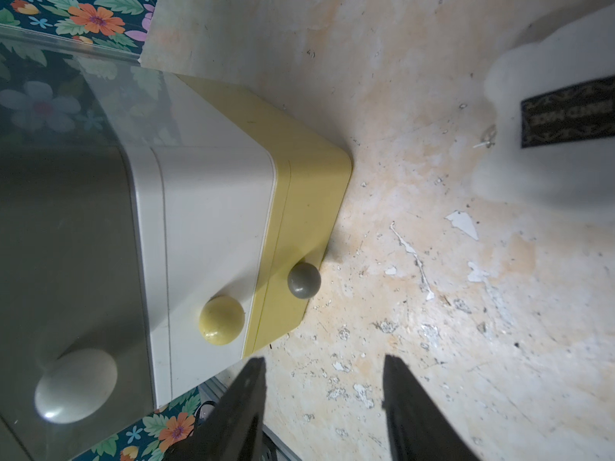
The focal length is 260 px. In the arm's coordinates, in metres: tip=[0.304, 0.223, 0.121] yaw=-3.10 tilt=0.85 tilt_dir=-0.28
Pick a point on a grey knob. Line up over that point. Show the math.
Grey knob: pixel (303, 279)
Going straight down, the gripper lands at: (445, 280)
Error right in the image ≈ -0.092 m
Error up in the image ≈ -0.017 m
Image right, in the arm's axes = (cos(yaw), sin(yaw)) = (cos(-3.10), sin(-3.10)) = (-0.999, -0.042)
Image up, in the arm's axes = (-sin(yaw), cos(yaw)) = (0.042, -0.999)
Move = error right * image right + error up * image up = -0.092 * (-0.999, -0.042) + (-0.017) * (0.042, -0.999) = (0.091, 0.021) m
Target = tip + move = (0.304, 0.223) + (0.091, 0.021) = (0.395, 0.244) m
Distance to move = sqrt(0.091^2 + 0.021^2) = 0.093 m
Lined up before moving (within 0.02 m)? 0.093 >= 0.02, so no
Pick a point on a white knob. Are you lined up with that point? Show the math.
White knob: pixel (75, 385)
Going straight down, the gripper lands at: (445, 280)
Error right in the image ≈ -0.090 m
Error up in the image ≈ -0.024 m
Image right, in the arm's axes = (cos(yaw), sin(yaw)) = (cos(-3.10), sin(-3.10)) = (-0.999, -0.042)
Image up, in the arm's axes = (-sin(yaw), cos(yaw)) = (0.042, -0.999)
Move = error right * image right + error up * image up = -0.090 * (-0.999, -0.042) + (-0.024) * (0.042, -0.999) = (0.089, 0.028) m
Target = tip + move = (0.304, 0.223) + (0.089, 0.028) = (0.393, 0.251) m
Distance to move = sqrt(0.089^2 + 0.028^2) = 0.093 m
Lined up (within 0.02 m)? 0.093 >= 0.02, so no
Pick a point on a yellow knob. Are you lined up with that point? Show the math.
Yellow knob: pixel (221, 319)
Going straight down, the gripper lands at: (445, 280)
Error right in the image ≈ -0.091 m
Error up in the image ≈ -0.022 m
Image right, in the arm's axes = (cos(yaw), sin(yaw)) = (cos(-3.10), sin(-3.10)) = (-0.999, -0.042)
Image up, in the arm's axes = (-sin(yaw), cos(yaw)) = (0.042, -0.999)
Move = error right * image right + error up * image up = -0.091 * (-0.999, -0.042) + (-0.022) * (0.042, -0.999) = (0.090, 0.026) m
Target = tip + move = (0.304, 0.223) + (0.090, 0.026) = (0.394, 0.249) m
Distance to move = sqrt(0.090^2 + 0.026^2) = 0.094 m
Lined up (within 0.02 m)? 0.094 >= 0.02, so no
